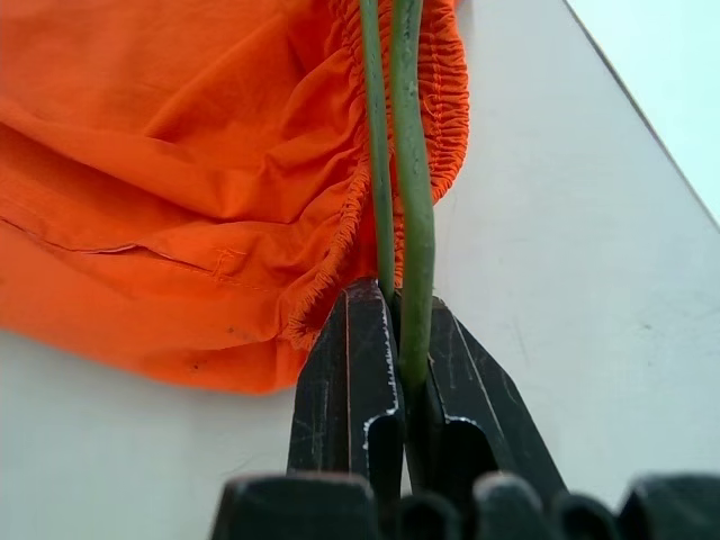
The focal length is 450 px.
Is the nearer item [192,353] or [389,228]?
[389,228]

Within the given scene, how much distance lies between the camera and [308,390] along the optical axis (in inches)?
2.49

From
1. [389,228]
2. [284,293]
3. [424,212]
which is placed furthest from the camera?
[284,293]

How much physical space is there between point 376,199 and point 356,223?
1.1 centimetres

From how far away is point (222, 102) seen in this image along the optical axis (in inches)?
5.86

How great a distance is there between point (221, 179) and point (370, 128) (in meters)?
0.069

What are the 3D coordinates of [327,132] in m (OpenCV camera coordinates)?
(-0.008, -0.039, 0.127)

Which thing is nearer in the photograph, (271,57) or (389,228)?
(389,228)

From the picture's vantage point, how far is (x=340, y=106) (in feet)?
0.390

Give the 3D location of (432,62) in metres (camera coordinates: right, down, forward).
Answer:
(0.018, -0.048, 0.101)

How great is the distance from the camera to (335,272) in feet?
0.313

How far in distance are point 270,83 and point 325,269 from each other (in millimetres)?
81

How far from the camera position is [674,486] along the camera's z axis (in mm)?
50

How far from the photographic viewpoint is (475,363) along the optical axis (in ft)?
0.216

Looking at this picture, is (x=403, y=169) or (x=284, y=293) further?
(x=284, y=293)

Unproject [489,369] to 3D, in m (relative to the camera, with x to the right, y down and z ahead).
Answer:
(0.020, 0.015, 0.065)

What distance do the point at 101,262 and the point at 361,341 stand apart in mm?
105

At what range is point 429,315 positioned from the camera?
6.5cm

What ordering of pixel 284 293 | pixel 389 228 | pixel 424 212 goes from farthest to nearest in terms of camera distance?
pixel 284 293 > pixel 389 228 > pixel 424 212

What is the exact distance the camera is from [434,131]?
0.342ft

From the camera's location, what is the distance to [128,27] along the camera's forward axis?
7.25 inches

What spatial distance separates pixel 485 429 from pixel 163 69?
17.8 cm
